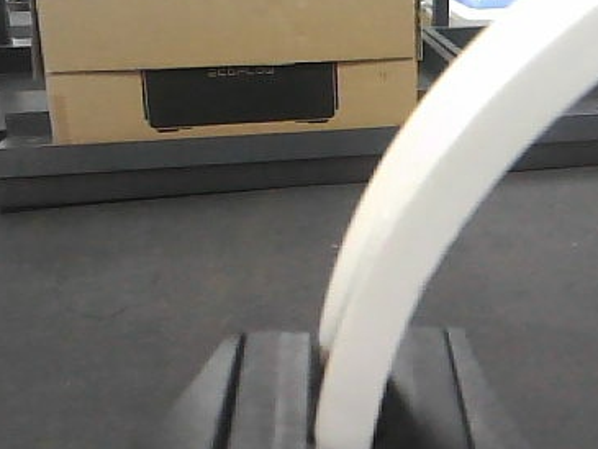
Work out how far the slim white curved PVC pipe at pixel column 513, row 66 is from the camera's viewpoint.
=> I'd estimate 7.7 centimeters.
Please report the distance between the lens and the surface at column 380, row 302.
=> Roughly 8.5 centimeters from the viewpoint.
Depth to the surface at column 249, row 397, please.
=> Looks like 9.2 centimeters.
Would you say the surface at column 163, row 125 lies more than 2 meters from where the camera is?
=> no
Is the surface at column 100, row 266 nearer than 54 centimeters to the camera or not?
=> no
